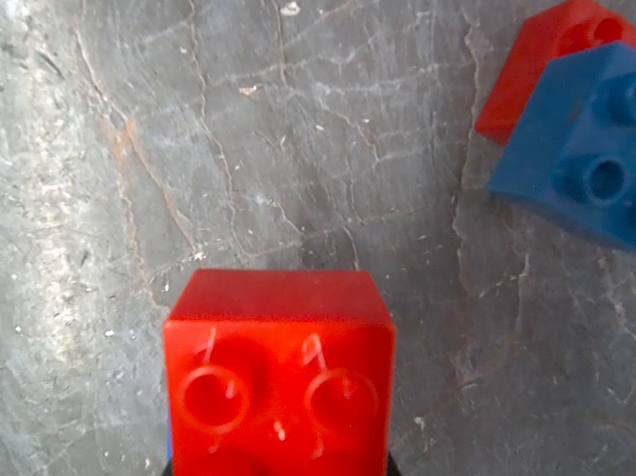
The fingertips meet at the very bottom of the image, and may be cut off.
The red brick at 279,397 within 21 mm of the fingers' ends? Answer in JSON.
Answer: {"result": false}
